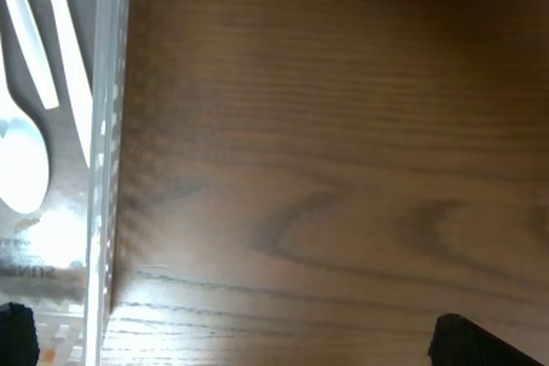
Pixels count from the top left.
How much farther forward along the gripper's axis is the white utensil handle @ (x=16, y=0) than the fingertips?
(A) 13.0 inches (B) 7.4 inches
(B)
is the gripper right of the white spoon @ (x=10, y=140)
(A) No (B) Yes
(B)
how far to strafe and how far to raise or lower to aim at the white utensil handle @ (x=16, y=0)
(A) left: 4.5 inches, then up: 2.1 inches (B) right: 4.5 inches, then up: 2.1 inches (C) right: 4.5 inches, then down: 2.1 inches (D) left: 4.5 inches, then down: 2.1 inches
(A)
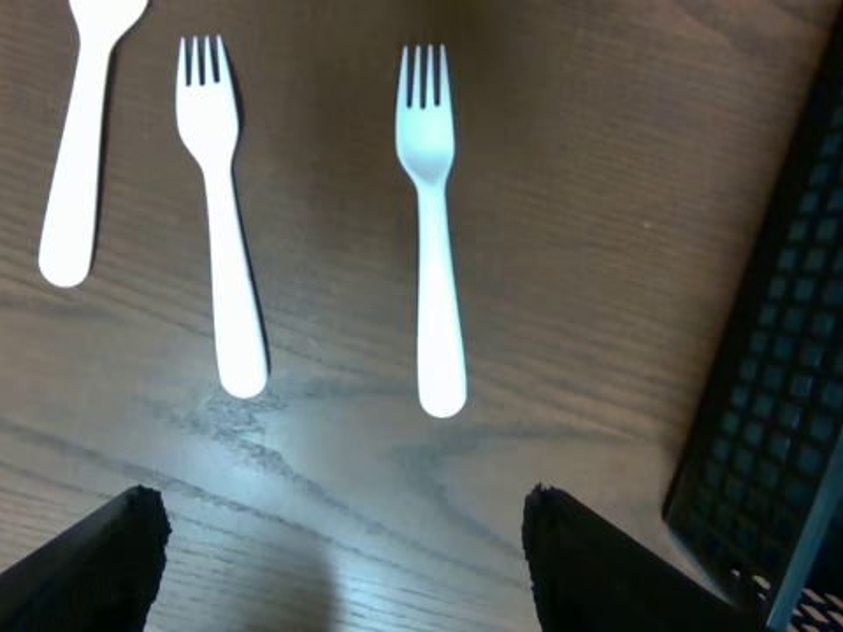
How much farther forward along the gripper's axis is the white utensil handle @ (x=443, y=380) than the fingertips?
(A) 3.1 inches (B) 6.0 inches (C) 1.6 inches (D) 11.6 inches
(B)
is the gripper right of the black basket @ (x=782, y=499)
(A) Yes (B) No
(B)
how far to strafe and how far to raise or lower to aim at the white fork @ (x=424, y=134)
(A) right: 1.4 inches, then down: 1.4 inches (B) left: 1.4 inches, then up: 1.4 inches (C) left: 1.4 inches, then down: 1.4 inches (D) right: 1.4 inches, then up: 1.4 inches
(D)
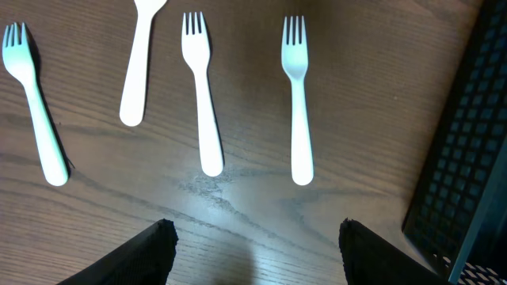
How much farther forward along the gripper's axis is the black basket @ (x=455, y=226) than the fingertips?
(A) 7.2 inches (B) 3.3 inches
(B)
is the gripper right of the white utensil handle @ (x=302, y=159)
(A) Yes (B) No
(B)
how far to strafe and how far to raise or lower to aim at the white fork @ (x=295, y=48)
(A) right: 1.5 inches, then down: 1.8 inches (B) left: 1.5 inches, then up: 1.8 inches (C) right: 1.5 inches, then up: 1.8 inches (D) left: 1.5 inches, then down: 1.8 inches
(C)
